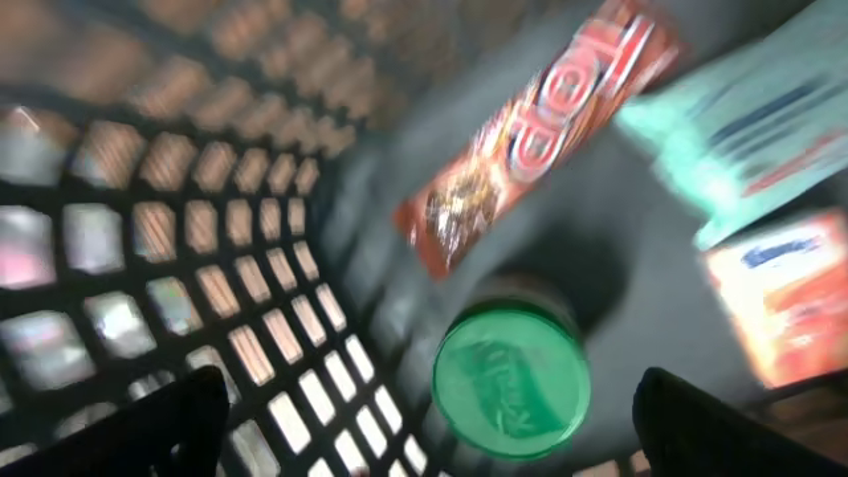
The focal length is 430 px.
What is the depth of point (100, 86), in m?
0.127
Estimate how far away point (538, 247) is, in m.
0.249
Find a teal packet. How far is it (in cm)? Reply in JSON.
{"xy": [742, 119], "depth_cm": 19.8}
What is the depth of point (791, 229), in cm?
19.6
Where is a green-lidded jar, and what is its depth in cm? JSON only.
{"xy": [512, 374], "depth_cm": 17.6}
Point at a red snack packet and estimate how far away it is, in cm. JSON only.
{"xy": [538, 133], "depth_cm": 22.3}
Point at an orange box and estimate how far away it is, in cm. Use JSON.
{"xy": [782, 286], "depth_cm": 19.9}
